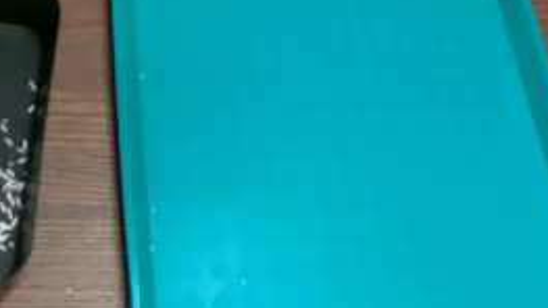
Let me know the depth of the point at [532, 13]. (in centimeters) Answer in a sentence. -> The camera is separated from the point at [532, 13] by 52.3 centimeters.
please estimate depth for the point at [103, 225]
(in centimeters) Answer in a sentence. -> The estimated depth of the point at [103, 225] from the camera is 37.5 centimeters.
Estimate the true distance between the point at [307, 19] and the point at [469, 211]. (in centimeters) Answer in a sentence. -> Measured point to point, the point at [307, 19] and the point at [469, 211] are 16.5 centimeters apart.
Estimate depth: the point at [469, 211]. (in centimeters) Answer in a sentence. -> From the viewpoint of this photo, the point at [469, 211] is 45.4 centimeters away.
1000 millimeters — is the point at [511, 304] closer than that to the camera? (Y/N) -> Y.
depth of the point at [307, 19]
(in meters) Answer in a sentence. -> The point at [307, 19] lies at roughly 0.477 meters from the camera.
